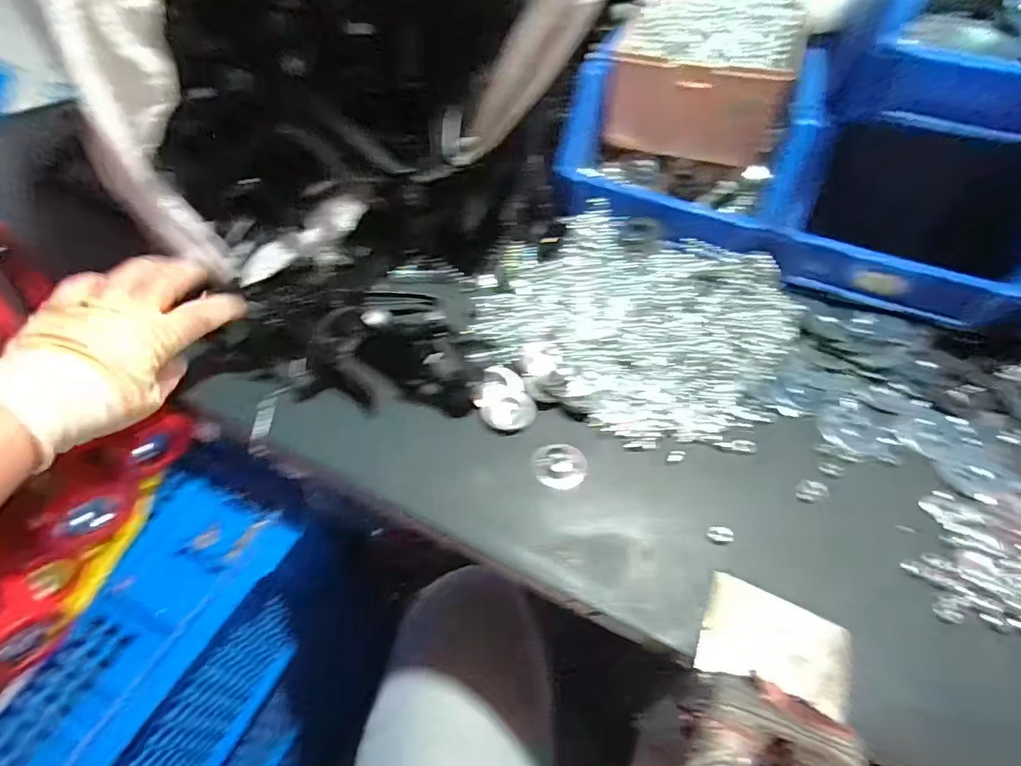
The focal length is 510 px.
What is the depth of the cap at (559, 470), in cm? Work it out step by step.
Opposite edges: (532, 467), (587, 467)
Real size ≈ 4.0 cm
Apparent size = 587 - 532 = 55 px
Depth = focal length · real size / apparent size = 510 · 4.0 / 55 = 37.1 cm
